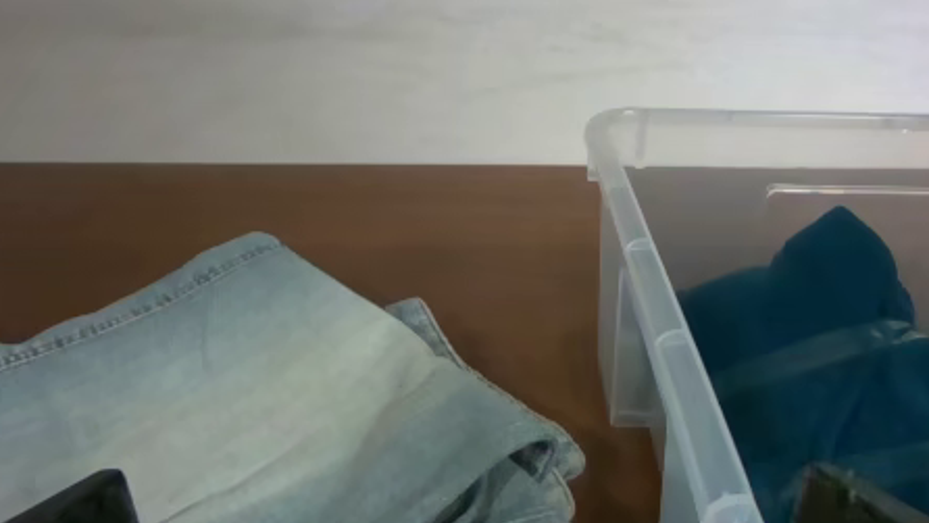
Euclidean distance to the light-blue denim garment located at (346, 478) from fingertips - 18.3cm
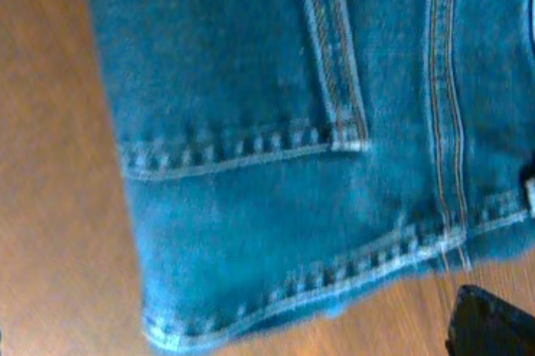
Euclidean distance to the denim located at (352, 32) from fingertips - 10.6cm
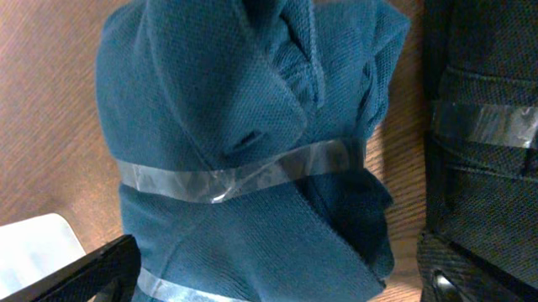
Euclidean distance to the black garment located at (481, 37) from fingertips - 10.0cm
